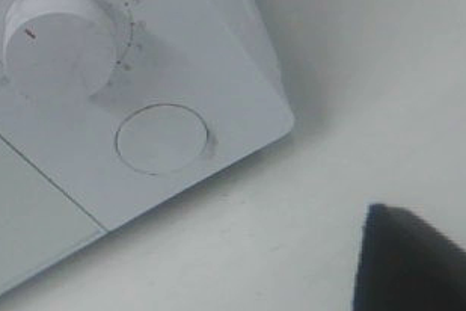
Looking at the round button seen at (162,138), how wide is it? Measure in cm.
=> 3.6 cm
